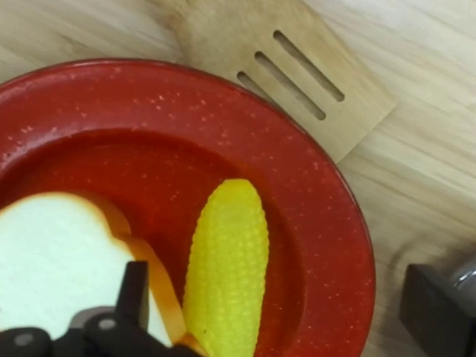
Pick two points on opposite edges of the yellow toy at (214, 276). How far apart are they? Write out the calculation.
Real size ≈ 4.1 cm
Opposite edges: (187, 272), (265, 284)
Apparent size = √((265 − 187)² + (284 − 272)²) = 79 px
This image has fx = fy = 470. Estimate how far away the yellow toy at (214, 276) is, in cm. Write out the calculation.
Distance = focal length × real size / apparent size = 470 × 4.1 / 79 = 24.4 cm
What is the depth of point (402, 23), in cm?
21.5
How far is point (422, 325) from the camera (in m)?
0.148
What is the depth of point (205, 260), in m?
0.235
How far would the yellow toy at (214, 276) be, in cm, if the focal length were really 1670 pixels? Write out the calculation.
Distance = focal length × real size / apparent size = 1670 × 4.1 / 79 = 86.7 cm
